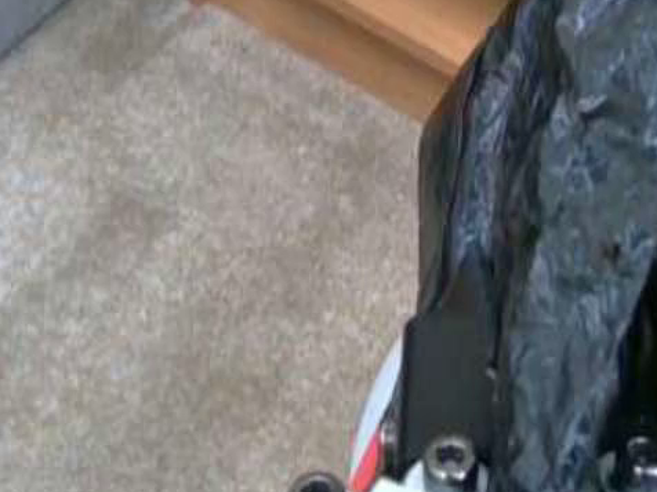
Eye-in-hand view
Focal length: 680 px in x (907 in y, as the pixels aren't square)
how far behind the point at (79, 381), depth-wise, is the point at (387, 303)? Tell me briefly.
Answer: That's about 6.6 centimeters.
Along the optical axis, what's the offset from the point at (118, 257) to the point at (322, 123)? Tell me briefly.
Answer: It's 11.3 centimeters deeper.
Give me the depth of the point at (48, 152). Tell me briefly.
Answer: Depth: 54.5 centimeters.
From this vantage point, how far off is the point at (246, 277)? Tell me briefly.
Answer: About 50.4 centimeters.
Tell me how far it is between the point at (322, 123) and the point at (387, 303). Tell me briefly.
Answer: Close to 16.2 centimeters.
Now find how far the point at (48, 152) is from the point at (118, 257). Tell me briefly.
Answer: About 9.6 centimeters, straight-line.
